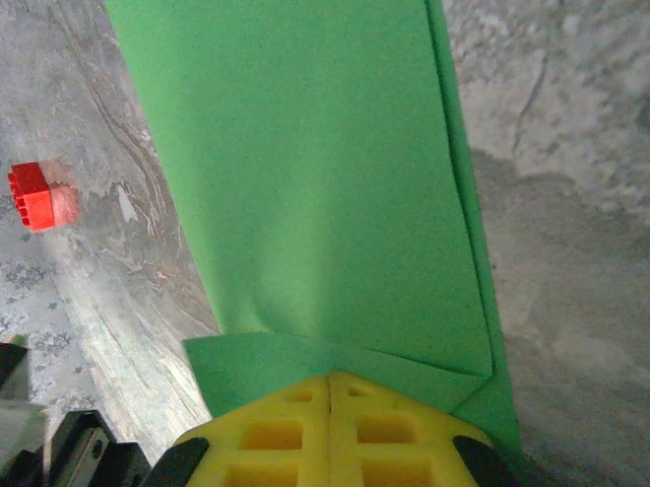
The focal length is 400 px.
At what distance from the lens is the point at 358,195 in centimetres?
6.9

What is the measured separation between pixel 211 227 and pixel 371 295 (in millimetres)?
60

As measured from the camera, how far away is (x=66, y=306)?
57.8 centimetres

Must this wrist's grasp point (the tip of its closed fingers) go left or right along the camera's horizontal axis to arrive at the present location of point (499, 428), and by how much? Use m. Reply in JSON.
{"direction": "right", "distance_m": 0.027}

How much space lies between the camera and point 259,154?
0.087 meters

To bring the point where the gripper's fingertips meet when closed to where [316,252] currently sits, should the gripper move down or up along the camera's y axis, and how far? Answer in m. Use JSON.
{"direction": "up", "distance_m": 0.034}

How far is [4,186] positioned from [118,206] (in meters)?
0.543

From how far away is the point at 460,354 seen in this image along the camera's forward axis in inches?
2.52

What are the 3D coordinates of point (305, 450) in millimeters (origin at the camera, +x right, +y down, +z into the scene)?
(-3, 32, 60)

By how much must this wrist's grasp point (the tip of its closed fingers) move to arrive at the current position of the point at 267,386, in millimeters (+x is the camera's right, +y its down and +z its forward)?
(-18, 6, 22)

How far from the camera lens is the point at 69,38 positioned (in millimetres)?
166

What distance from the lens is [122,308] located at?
0.869ft

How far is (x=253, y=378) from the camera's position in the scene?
0.118 meters

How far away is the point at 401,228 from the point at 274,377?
2.66 inches

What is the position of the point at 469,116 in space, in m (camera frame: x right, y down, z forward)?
(0.019, -0.017, 0.051)

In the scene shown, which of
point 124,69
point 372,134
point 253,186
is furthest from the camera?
point 124,69

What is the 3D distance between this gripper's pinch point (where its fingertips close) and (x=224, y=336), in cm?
4.1

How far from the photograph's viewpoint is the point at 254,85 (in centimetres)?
8.0

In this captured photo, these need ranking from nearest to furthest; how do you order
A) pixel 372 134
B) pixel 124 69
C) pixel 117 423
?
pixel 372 134
pixel 124 69
pixel 117 423

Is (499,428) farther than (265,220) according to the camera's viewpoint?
No

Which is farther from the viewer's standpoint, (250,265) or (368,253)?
(250,265)

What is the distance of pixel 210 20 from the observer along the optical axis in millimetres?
84

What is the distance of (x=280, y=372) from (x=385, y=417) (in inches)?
1.76

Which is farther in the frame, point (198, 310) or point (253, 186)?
point (198, 310)

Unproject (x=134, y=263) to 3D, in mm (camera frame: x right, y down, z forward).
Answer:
(-98, 10, 202)

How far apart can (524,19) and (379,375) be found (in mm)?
65
